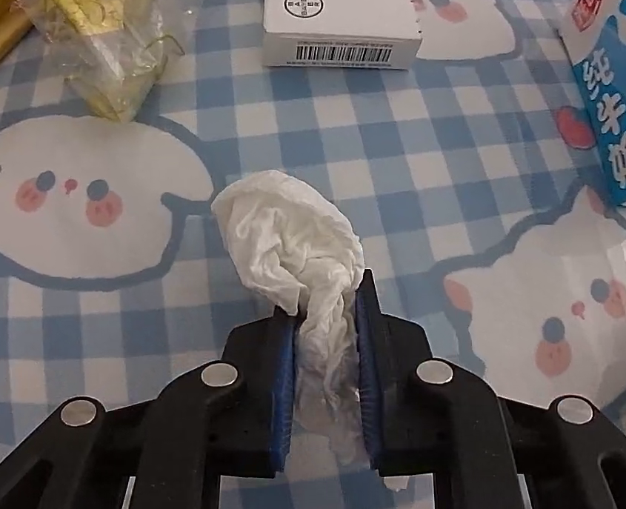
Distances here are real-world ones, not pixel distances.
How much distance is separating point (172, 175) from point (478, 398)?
0.125 m

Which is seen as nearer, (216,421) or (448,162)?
(216,421)

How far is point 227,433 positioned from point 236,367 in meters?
0.013

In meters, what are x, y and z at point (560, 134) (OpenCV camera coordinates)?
(0.108, -0.049, 0.172)

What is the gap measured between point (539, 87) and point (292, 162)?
12.0 centimetres

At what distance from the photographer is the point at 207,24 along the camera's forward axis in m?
0.178

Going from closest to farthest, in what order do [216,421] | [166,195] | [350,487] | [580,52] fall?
[216,421] < [350,487] < [166,195] < [580,52]

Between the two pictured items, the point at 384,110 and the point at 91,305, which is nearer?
the point at 91,305

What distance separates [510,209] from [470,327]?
4.8 cm

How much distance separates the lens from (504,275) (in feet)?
0.494

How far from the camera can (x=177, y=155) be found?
0.157 metres

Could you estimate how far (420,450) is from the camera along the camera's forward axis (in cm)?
6.8

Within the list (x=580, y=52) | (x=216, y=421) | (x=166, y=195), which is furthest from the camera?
(x=580, y=52)

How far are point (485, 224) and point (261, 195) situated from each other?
88mm

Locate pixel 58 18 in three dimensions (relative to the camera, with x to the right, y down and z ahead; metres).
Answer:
(-0.088, -0.076, 0.122)

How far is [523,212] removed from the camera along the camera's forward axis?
15.9cm

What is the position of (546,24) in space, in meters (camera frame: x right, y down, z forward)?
(0.124, -0.116, 0.195)

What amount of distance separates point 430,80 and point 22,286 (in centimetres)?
17.8

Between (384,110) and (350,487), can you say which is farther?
(384,110)

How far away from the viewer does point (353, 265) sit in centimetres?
11.1

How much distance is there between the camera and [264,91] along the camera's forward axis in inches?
6.60

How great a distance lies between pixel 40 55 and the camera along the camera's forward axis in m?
0.168

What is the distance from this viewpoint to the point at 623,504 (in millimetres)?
50
